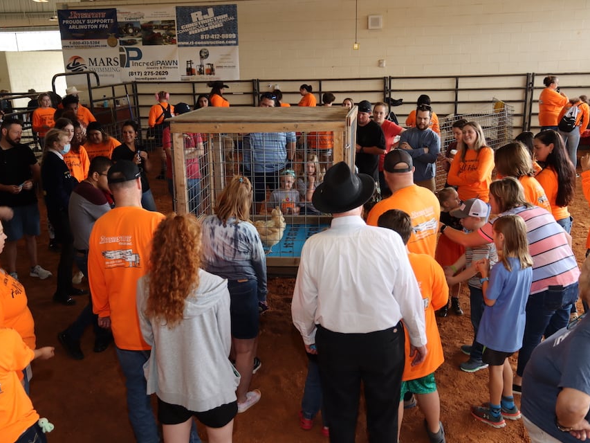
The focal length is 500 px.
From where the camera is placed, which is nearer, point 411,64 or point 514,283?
point 514,283

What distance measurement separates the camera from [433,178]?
654 cm

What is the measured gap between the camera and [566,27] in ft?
37.8

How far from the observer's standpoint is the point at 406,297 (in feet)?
7.68

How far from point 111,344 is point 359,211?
297cm

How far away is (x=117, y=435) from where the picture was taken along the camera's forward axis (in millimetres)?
3318

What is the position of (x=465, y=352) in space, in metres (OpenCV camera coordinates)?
(1.38, 1.06, 4.10)

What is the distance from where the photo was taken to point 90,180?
4328 mm

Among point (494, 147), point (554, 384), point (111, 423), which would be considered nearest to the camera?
point (554, 384)

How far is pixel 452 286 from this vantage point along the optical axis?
4.74 metres

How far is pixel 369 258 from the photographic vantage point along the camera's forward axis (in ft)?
7.43

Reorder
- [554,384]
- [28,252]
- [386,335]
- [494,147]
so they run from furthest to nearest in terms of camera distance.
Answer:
1. [494,147]
2. [28,252]
3. [386,335]
4. [554,384]

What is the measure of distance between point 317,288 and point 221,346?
0.52 meters

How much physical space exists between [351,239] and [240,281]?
1.08m

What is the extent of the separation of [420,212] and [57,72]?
71.7 ft

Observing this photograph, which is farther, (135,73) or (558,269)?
(135,73)

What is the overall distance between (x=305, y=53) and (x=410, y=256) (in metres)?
10.8

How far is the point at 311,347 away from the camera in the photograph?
2.61m

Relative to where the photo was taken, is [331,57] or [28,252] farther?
[331,57]

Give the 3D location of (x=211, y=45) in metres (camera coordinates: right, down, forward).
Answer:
(-2.12, -4.45, 12.76)

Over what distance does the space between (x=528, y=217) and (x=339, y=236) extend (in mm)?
1464

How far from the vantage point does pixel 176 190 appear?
11.7ft

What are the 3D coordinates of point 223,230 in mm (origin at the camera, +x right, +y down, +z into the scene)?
(-435, 57, 3079)
